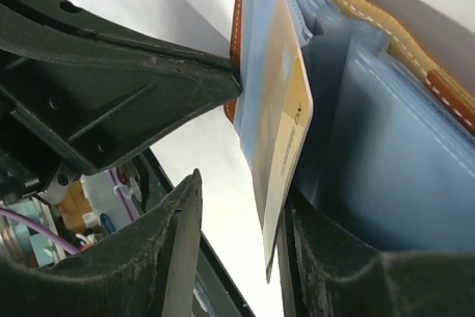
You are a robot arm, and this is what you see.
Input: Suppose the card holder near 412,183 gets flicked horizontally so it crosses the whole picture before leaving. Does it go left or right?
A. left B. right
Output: A.
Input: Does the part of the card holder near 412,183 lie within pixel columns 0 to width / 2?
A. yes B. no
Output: B.
